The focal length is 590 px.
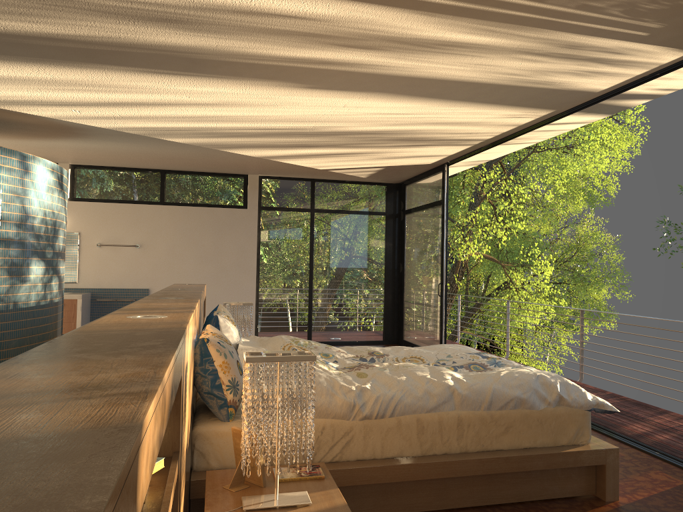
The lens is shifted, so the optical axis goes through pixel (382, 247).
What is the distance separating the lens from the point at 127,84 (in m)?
2.70

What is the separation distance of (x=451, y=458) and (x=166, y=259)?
6.30 m

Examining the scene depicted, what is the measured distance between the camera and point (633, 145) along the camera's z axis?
14853 mm

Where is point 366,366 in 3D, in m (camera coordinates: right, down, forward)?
(-0.09, 0.66, 3.25)

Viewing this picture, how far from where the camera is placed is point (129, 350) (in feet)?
4.32

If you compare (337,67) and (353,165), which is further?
(353,165)

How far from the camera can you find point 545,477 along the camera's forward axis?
3.00 metres

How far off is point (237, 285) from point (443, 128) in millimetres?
4577

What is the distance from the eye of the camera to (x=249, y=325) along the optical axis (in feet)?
16.3

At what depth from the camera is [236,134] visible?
4.07m

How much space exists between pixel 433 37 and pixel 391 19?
0.34 metres

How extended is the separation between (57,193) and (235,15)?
6.40ft

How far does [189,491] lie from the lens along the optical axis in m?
2.57

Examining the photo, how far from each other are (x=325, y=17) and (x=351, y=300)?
22.6ft

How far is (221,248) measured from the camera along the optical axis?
8310 millimetres

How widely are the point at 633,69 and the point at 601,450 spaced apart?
2308 millimetres

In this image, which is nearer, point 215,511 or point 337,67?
point 215,511

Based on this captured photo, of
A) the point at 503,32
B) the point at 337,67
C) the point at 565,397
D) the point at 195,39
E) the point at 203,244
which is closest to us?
the point at 195,39

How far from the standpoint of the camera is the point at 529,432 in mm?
2991

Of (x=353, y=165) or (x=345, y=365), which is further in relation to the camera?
(x=353, y=165)

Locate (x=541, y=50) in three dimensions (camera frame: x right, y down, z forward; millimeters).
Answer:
(816, -1008, 3018)

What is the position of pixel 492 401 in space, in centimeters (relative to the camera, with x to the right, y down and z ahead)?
(55, 77, 297)

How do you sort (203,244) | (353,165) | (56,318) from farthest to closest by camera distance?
(203,244) > (353,165) > (56,318)
